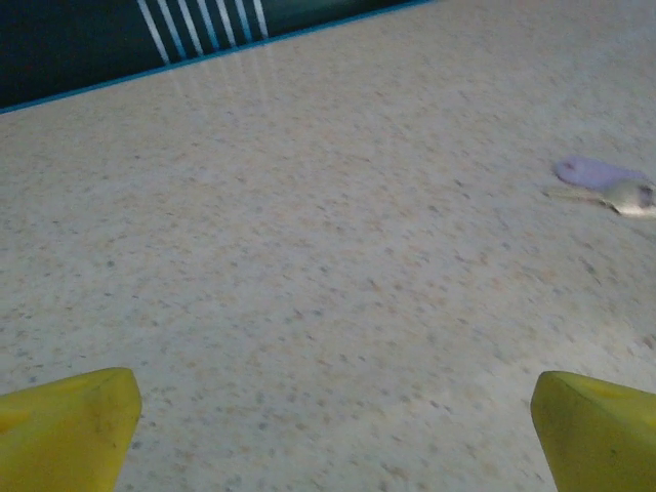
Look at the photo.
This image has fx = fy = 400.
the bare silver key depth estimate:
21.5cm
the bare silver key left or right of hand:
Right
